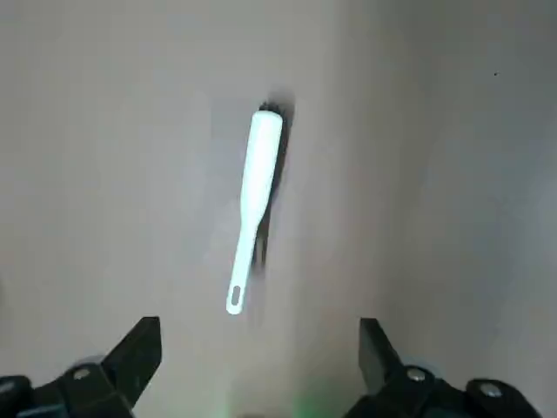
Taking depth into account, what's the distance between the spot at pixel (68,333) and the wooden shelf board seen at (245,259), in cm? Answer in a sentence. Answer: I don't see a wooden shelf board.
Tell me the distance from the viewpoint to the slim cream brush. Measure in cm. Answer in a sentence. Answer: The estimated depth of the slim cream brush from the camera is 44.9 centimeters.
